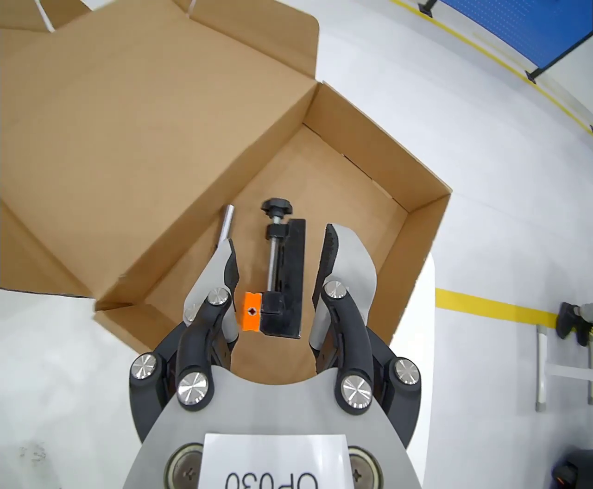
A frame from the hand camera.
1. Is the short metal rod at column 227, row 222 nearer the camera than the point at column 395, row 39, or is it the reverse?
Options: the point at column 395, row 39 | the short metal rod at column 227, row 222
the short metal rod at column 227, row 222
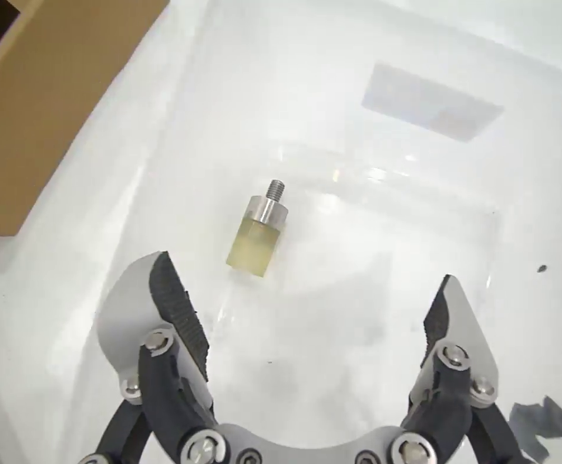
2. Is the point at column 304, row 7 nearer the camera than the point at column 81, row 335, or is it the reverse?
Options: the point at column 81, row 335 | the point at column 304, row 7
the point at column 81, row 335
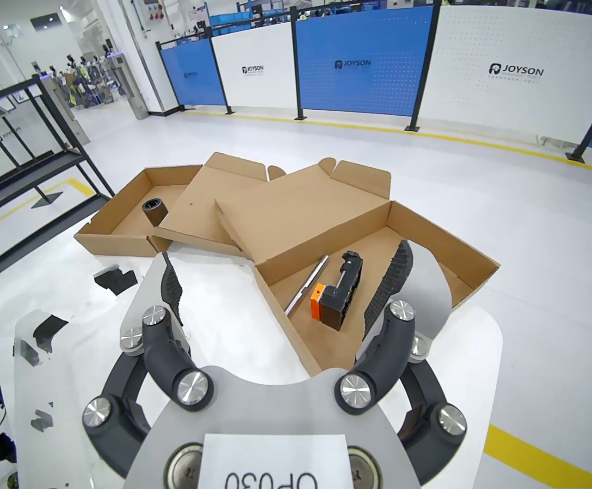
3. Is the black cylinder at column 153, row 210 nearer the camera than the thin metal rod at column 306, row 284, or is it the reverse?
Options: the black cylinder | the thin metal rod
the thin metal rod
